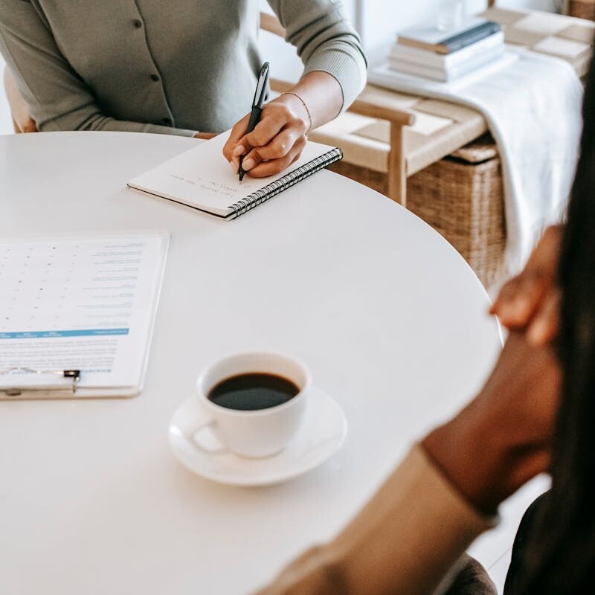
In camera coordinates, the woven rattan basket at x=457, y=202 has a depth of 2.1 meters.
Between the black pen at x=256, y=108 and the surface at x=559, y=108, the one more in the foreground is the black pen at x=256, y=108.
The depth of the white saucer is 1.0 meters.
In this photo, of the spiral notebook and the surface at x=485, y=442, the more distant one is the spiral notebook.
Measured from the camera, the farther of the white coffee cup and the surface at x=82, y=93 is the surface at x=82, y=93.
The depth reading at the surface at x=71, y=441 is 1.1 meters.
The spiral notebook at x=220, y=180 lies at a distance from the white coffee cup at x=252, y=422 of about 0.5 meters.
